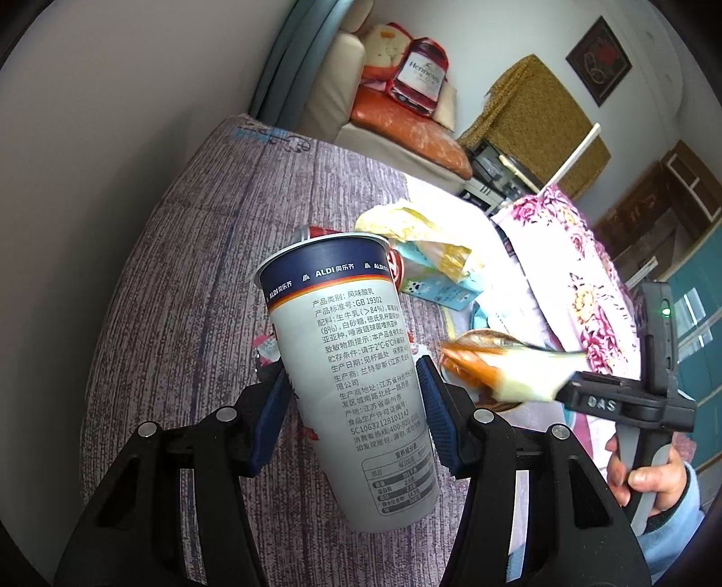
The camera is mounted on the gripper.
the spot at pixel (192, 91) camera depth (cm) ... 31.6
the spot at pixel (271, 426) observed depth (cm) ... 8.1
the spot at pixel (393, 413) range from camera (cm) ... 8.9
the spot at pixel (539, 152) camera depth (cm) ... 145.5
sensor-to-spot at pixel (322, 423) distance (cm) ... 9.0
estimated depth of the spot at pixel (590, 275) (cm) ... 63.9
